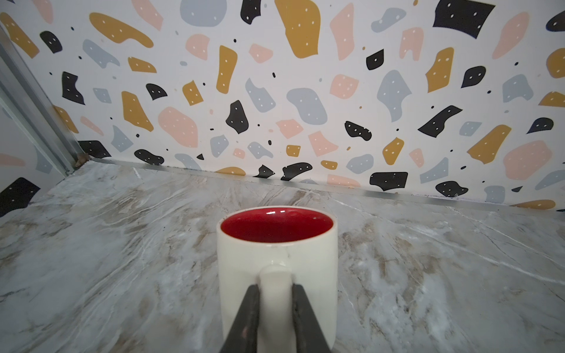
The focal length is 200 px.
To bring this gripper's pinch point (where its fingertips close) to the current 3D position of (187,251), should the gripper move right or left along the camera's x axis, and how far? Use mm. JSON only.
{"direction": "left", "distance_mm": 99}

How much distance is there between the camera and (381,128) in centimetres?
27.4

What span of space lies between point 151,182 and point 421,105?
0.379 meters

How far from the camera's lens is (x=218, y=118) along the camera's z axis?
0.929ft

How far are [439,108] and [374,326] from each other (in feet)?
0.826

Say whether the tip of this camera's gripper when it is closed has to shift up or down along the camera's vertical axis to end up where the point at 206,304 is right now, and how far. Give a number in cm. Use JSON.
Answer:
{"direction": "down", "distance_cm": 5.1}

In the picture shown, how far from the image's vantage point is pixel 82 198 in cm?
25.9

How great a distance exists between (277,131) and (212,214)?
140mm

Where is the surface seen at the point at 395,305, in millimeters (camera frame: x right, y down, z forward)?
(111, 108, 188)

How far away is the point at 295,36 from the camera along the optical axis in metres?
0.218

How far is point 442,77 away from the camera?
231mm

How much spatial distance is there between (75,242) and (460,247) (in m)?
0.441

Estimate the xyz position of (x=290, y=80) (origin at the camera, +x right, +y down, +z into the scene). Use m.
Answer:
(0.014, -0.120, 0.246)

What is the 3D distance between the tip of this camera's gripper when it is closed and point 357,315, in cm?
12.6

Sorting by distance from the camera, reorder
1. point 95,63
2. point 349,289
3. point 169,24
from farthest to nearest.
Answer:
point 95,63, point 169,24, point 349,289

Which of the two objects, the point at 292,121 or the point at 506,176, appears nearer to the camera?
the point at 292,121

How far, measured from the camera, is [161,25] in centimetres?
22.1

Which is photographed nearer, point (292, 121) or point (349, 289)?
point (349, 289)

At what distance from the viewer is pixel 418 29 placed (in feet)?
0.678

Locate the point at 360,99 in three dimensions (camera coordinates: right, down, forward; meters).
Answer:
(0.104, -0.101, 0.253)

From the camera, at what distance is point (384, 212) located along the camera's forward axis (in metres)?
0.274

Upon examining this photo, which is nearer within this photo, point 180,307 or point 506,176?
point 180,307

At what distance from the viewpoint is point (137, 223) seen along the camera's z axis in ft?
0.771

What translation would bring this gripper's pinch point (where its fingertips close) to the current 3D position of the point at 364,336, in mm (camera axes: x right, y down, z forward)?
(72, 71, 73)

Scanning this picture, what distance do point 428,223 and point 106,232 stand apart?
0.396 m

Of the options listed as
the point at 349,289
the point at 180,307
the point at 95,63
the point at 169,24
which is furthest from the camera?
the point at 95,63

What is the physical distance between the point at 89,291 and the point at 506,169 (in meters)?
0.536
